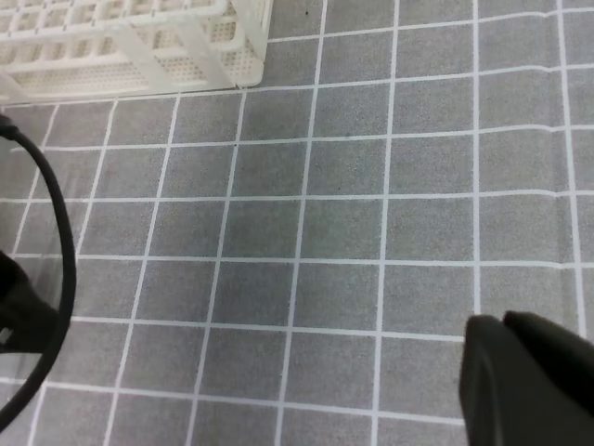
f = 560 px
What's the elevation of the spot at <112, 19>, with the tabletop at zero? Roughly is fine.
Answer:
59 millimeters
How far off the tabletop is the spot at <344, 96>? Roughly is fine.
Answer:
0 millimeters
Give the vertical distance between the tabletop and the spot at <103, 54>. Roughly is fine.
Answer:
24 millimeters
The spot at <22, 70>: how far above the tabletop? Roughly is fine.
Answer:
24 millimeters
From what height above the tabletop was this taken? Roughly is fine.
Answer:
281 millimeters
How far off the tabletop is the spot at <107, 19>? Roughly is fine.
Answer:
59 millimeters
